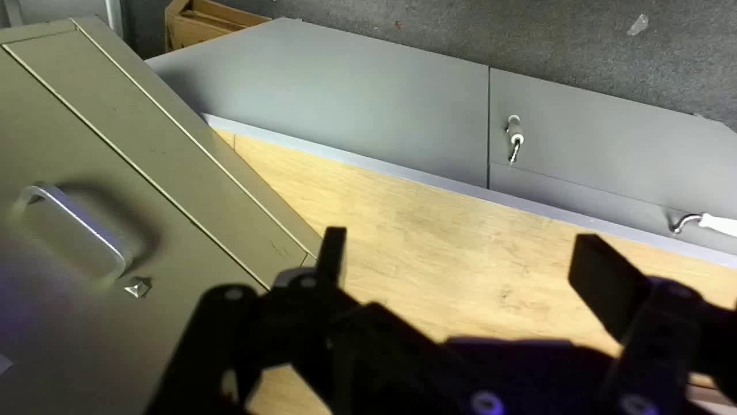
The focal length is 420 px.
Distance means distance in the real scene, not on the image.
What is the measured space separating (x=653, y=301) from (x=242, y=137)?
1.624 feet

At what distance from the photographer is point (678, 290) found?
11.5 centimetres

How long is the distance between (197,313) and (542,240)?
1.560ft

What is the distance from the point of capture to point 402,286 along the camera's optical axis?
0.587m

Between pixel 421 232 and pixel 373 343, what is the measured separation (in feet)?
1.503

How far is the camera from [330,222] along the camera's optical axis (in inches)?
22.15

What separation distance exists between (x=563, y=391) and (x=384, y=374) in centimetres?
3.5

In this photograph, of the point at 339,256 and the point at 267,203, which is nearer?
the point at 339,256

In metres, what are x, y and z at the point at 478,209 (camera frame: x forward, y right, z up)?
(0.507, 0.129, 0.000)

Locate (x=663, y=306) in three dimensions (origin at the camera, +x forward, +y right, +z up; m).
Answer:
(0.106, 0.073, -0.024)

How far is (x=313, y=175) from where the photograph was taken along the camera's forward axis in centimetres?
53.5

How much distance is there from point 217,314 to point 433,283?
49.4cm

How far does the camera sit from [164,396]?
7.7cm

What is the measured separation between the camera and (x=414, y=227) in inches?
21.21

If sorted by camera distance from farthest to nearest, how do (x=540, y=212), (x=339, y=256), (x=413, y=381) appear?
(x=540, y=212), (x=339, y=256), (x=413, y=381)

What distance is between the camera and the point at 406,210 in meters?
0.529

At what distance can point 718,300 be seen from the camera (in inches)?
19.77

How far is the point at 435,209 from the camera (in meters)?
0.520

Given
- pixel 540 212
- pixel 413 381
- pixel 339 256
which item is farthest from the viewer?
pixel 540 212

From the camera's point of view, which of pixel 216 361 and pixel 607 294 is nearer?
pixel 216 361

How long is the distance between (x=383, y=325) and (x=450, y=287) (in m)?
0.496

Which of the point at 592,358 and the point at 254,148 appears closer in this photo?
the point at 592,358

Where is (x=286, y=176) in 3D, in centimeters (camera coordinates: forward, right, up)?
(54.4, -10.9, 4.3)
